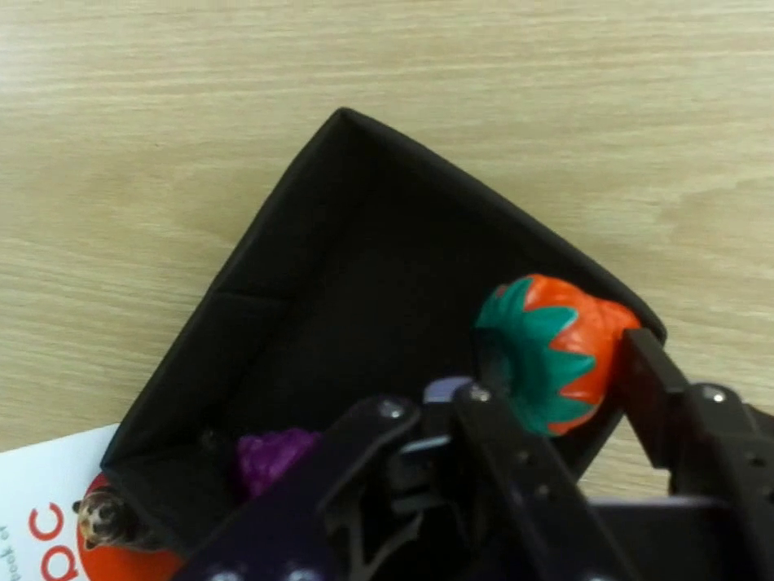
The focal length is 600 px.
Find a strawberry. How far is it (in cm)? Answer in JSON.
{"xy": [550, 350], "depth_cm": 15.2}
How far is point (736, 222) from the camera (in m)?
0.236
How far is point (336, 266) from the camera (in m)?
0.267
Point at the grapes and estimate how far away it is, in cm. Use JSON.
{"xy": [274, 458], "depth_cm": 23.0}
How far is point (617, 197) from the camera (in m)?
0.245
